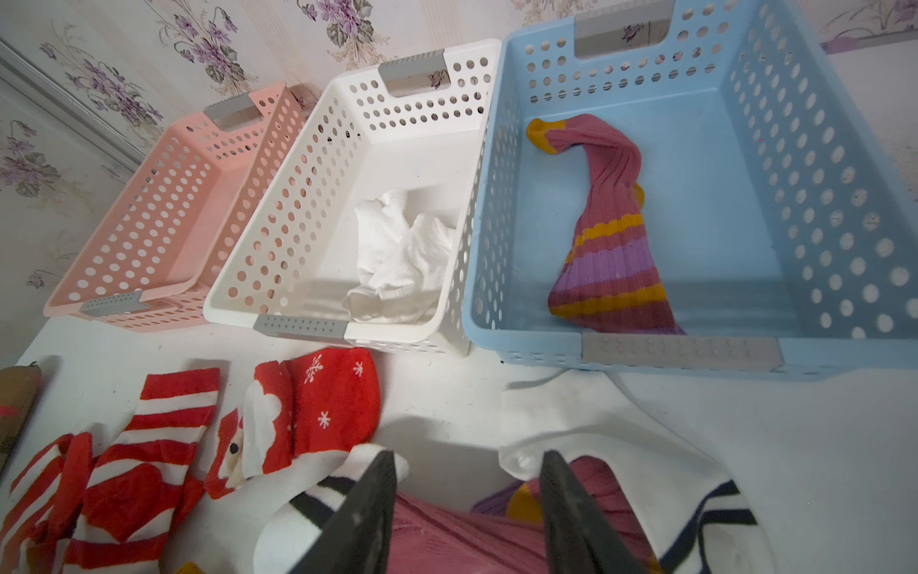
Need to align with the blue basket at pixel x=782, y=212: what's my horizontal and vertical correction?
22.3 cm to the right / 3.0 cm up
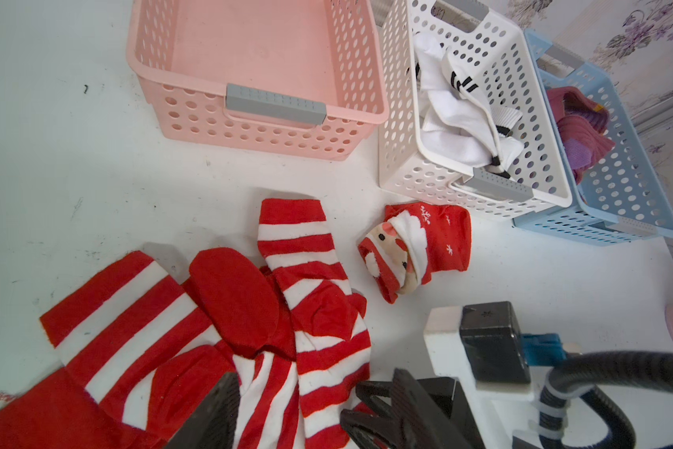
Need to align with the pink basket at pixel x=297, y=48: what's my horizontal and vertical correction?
2.7 cm to the left / 13.4 cm up
